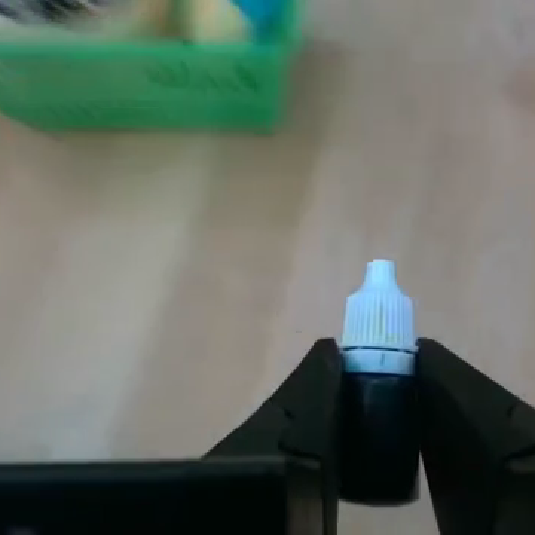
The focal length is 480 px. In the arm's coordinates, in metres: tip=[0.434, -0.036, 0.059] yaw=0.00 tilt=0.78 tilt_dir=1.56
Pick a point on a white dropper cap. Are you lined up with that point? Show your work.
White dropper cap: pixel (379, 303)
Where the gripper would land, going straight down: (373, 356)
Gap right in the image ≈ 0.000 m
Gap up in the image ≈ 0.007 m
Image right, in the arm's axes = (cos(yaw), sin(yaw)) = (cos(0.00), sin(0.00)) = (1.000, 0.000)
Image up, in the arm's axes = (-sin(yaw), cos(yaw)) = (0.000, 1.000)
Move = gap right * image right + gap up * image up = 0.000 * (1.000, 0.000) + 0.007 * (0.000, 1.000) = (0.000, 0.007) m
Goal = tip + move = (0.434, -0.036) + (0.000, 0.007) = (0.434, -0.029) m
Distance to move = sqrt(0.000^2 + 0.007^2) = 0.007 m
Lined up (within 0.02 m)? 0.007 < 0.02, so yes
